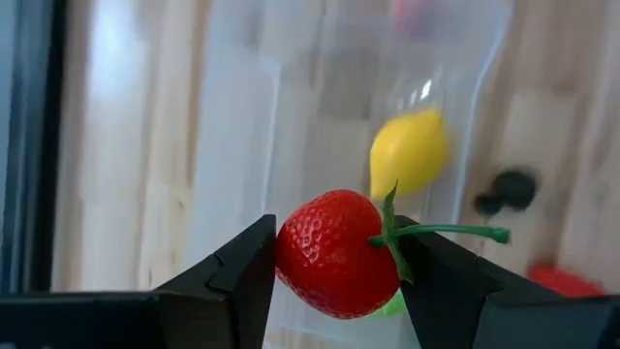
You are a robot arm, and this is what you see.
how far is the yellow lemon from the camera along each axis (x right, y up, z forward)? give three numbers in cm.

[5.6, 1.6, 17.8]

